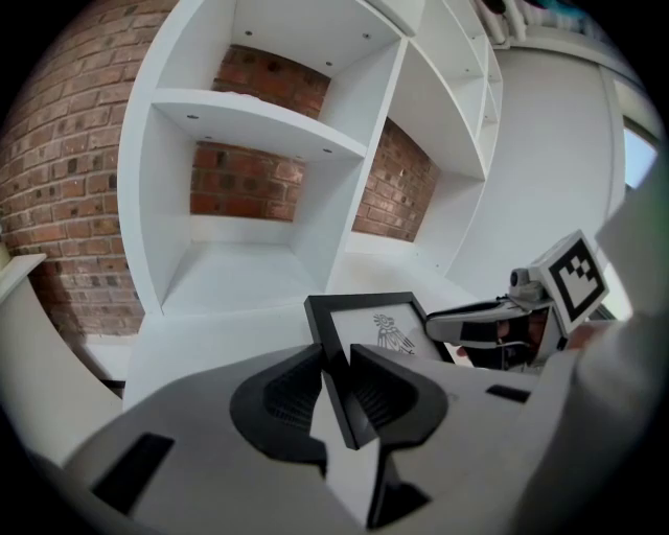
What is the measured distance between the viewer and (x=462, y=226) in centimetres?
61.5

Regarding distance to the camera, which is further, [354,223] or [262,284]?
[354,223]

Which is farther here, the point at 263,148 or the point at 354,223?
the point at 354,223

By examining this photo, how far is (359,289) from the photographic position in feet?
1.184

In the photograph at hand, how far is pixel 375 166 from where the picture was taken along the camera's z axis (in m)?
0.561

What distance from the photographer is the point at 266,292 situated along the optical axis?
0.803 ft

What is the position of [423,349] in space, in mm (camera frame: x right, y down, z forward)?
(95, 87, 143)

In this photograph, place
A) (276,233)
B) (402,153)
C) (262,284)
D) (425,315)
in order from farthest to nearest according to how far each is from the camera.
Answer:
(402,153) > (276,233) > (262,284) > (425,315)

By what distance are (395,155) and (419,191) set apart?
0.305 metres

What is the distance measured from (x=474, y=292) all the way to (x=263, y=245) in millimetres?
881

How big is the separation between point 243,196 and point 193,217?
150 millimetres

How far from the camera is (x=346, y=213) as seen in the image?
0.749 ft

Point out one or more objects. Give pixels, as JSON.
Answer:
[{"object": "shelves", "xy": [262, 115]}]

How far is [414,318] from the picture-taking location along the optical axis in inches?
6.45

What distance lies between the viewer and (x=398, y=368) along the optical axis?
70mm

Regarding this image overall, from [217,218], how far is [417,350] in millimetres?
451

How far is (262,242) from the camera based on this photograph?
0.405m

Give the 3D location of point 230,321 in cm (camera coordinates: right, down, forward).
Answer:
(-14.0, 7.2, 18.6)
